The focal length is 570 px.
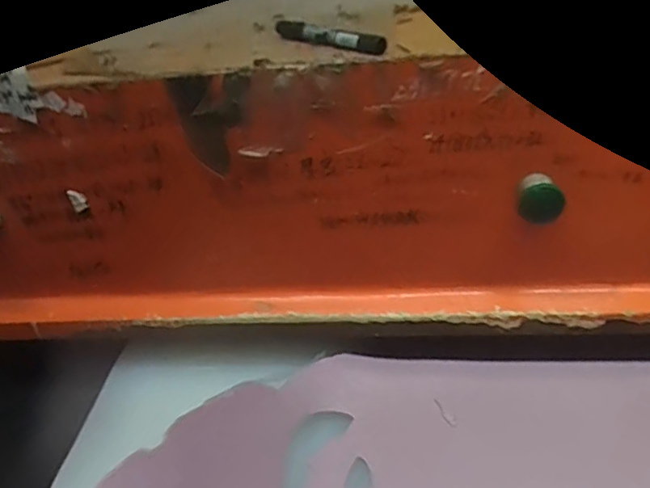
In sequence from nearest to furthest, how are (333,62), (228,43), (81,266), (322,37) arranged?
(333,62) → (322,37) → (228,43) → (81,266)

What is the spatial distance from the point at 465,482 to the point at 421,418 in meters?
0.07

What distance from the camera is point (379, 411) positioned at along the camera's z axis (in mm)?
507

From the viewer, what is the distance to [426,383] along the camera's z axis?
1.748 feet

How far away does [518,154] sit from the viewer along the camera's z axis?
0.44 meters

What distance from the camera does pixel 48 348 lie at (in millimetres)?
603

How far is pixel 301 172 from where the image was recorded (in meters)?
0.47

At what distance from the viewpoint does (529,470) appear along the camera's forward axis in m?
0.45

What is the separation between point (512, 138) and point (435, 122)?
0.200 ft

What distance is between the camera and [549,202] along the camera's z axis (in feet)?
1.45

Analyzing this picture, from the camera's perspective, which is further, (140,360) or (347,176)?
(140,360)

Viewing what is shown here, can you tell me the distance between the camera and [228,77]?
408mm

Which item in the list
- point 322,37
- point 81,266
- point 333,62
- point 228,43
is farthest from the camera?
point 81,266

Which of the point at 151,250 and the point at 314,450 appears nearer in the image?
the point at 314,450

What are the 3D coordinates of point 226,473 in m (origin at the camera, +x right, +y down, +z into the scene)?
(-0.070, 0.163, 0.404)

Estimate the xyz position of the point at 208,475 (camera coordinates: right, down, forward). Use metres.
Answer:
(-0.079, 0.158, 0.388)

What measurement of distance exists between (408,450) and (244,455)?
13.8cm

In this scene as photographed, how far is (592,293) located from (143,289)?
0.44 m

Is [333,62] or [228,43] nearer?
[333,62]

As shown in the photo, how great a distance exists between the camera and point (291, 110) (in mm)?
428

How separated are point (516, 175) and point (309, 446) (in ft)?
0.92

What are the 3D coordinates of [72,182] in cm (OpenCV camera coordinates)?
(-21.4, -5.2, 48.2)

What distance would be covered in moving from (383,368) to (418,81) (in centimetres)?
27.7
